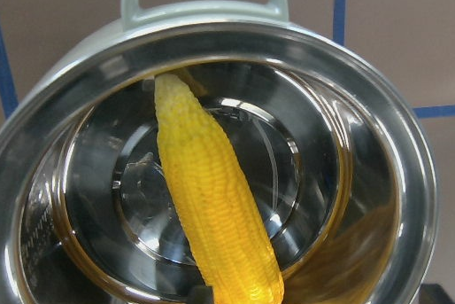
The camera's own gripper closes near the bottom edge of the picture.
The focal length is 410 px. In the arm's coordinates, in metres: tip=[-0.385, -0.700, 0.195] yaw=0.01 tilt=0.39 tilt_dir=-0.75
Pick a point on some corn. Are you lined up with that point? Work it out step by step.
Corn: at (210, 191)
Where the gripper would land: (251, 182)
Offset right in the image ≈ -0.027 m
Offset up in the image ≈ 0.004 m
Image right, in the arm's axes = (cos(yaw), sin(yaw)) = (cos(0.01), sin(0.01)) = (1.000, 0.010)
Image up, in the arm's axes = (-sin(yaw), cos(yaw)) = (-0.010, 1.000)
Move = offset right · image right + offset up · image up = -0.027 · (1.000, 0.010) + 0.004 · (-0.010, 1.000) = (-0.027, 0.004) m
New position = tip + move = (-0.385, -0.700) + (-0.027, 0.004) = (-0.412, -0.696) m
Distance to move = √((-0.027)² + 0.004²) = 0.027 m
Lined up (within 0.02 m)? 0.027 ≥ 0.02, so no
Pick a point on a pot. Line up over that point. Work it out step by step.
Pot: at (97, 274)
Where the gripper would land: (251, 182)
Offset right in the image ≈ -0.102 m
Offset up in the image ≈ -0.059 m
Image right, in the arm's axes = (cos(yaw), sin(yaw)) = (cos(0.01), sin(0.01)) = (1.000, 0.010)
Image up, in the arm's axes = (-sin(yaw), cos(yaw)) = (-0.010, 1.000)
Move = offset right · image right + offset up · image up = -0.102 · (1.000, 0.010) + (-0.059) · (-0.010, 1.000) = (-0.101, -0.060) m
New position = tip + move = (-0.385, -0.700) + (-0.101, -0.060) = (-0.486, -0.760) m
Distance to move = √((-0.101)² + (-0.060)²) = 0.117 m
Lined up already (within 0.02 m)? 0.117 ≥ 0.02, so no
